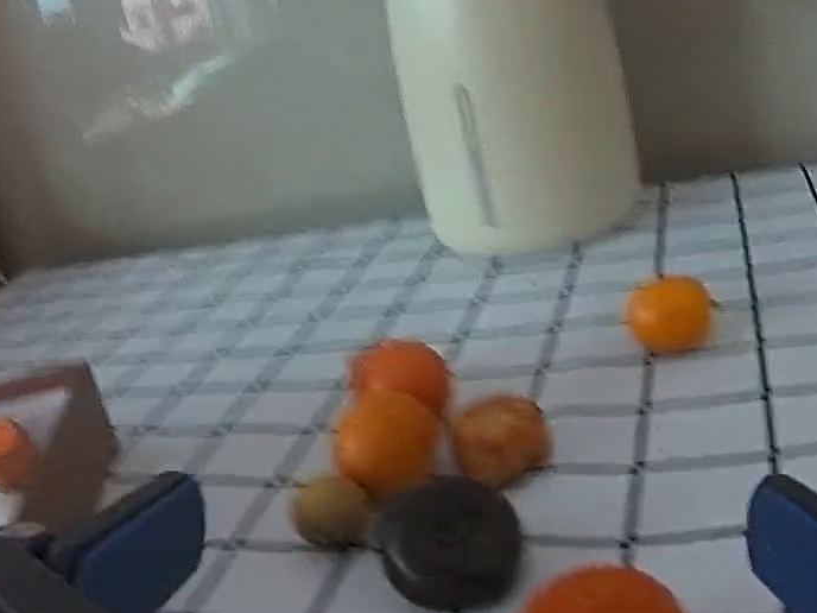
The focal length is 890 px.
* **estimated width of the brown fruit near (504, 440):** 3cm
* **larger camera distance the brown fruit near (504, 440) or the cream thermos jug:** the cream thermos jug
